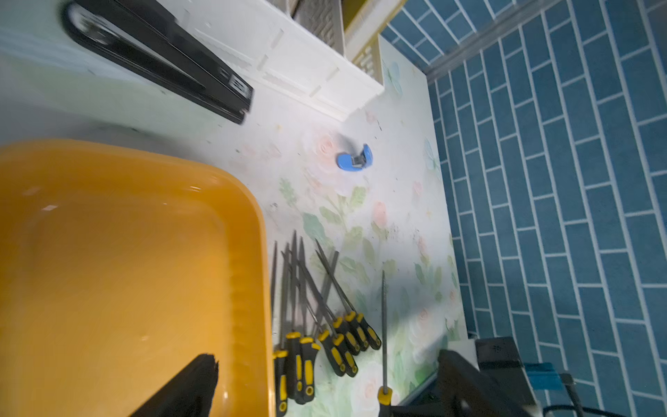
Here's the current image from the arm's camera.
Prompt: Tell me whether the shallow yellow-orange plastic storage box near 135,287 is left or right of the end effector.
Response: left

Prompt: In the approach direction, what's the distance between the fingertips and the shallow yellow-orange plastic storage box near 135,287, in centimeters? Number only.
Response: 8.9

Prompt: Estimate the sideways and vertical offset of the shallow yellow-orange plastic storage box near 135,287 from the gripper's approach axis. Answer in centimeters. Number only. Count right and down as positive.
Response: [-15.9, 4.4]

